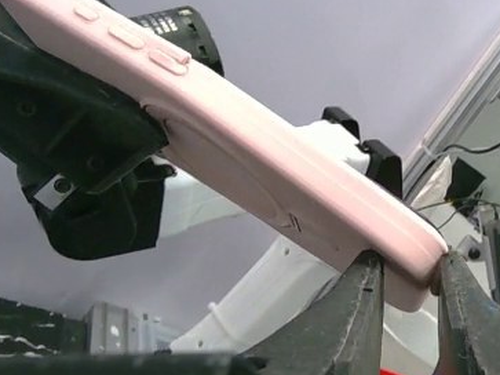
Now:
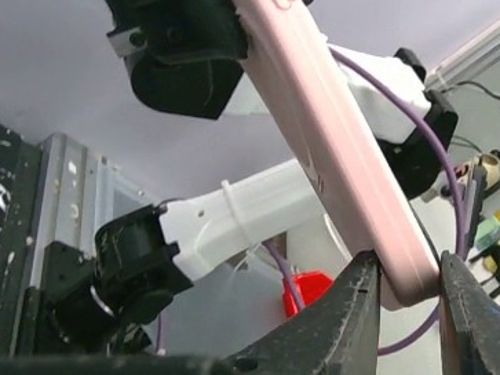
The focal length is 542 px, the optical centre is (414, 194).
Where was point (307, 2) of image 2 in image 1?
hidden
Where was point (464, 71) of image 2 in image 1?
[446, 136]
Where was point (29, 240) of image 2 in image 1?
out of view
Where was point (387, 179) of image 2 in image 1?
moved
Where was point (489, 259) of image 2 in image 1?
out of view
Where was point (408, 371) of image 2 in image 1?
out of view
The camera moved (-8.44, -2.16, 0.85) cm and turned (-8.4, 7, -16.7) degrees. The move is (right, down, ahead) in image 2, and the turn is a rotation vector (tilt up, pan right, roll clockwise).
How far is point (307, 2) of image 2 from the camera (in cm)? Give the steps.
In image 1: hidden, so can't triangulate
Depth ≈ 35.4 cm
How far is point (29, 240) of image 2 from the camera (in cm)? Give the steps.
In image 1: out of view, so can't triangulate
Depth ≈ 55.7 cm
